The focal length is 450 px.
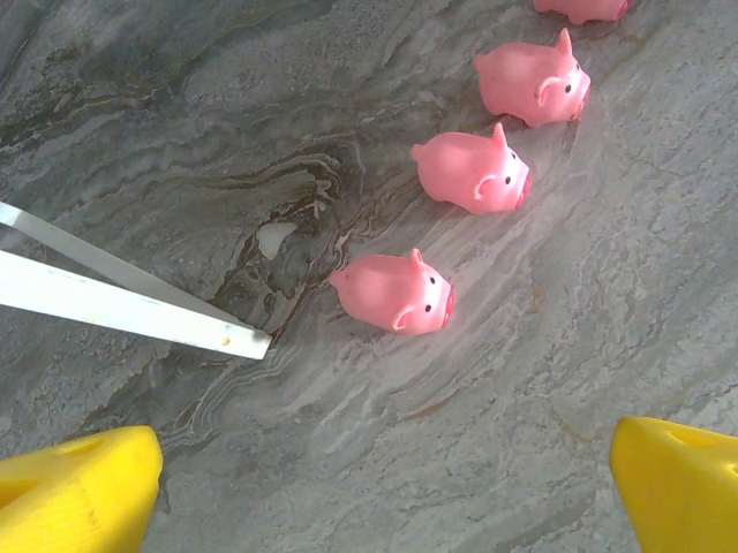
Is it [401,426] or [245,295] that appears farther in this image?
[245,295]

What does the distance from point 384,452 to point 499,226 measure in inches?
4.24

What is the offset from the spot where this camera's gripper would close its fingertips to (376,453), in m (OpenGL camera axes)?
(-0.001, -0.037, -0.093)

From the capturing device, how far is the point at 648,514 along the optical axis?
0.083 metres

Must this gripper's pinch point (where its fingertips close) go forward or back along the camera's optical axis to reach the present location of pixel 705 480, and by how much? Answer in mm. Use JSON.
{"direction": "back", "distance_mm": 24}

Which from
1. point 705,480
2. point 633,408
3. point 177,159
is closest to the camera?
point 705,480

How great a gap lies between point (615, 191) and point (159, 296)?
0.224m

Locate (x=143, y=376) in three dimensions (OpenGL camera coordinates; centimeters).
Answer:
(-11.6, -5.0, -22.6)

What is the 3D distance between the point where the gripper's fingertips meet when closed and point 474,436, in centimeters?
9.7

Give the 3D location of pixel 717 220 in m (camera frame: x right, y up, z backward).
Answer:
(0.134, 0.022, -0.175)

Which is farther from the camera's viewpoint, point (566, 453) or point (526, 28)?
point (526, 28)

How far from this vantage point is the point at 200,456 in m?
0.206

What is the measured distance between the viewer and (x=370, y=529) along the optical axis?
7.00 inches

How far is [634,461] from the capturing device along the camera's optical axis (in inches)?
3.41

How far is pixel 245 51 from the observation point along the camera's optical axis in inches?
10.67

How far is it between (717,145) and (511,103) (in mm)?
85

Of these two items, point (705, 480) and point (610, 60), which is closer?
point (705, 480)

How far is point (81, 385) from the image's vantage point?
23.5cm

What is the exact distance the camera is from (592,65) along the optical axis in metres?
0.208

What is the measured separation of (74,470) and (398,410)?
0.439 feet

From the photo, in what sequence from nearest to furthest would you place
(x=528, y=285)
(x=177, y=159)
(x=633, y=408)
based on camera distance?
(x=633, y=408)
(x=528, y=285)
(x=177, y=159)

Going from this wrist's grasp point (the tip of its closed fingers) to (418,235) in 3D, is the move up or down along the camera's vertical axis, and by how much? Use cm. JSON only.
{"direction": "up", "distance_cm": 5.4}

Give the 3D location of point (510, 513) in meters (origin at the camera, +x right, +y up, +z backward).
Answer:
(0.050, -0.088, -0.166)

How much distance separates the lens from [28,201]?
0.286 metres

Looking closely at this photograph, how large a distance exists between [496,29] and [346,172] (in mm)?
105

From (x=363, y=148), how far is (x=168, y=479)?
0.183 metres

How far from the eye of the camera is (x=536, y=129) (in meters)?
0.206
